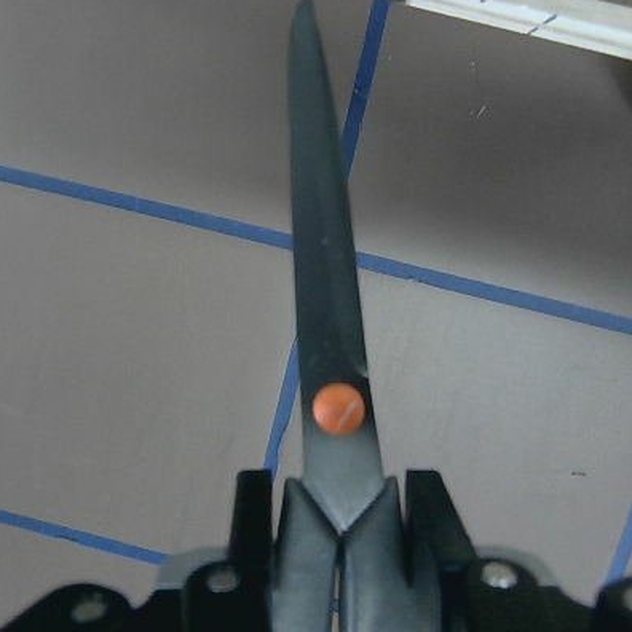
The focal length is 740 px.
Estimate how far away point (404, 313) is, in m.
0.470
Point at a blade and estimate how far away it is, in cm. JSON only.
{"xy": [342, 463], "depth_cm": 14.3}
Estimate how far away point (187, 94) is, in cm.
45.6
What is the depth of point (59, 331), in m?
0.495
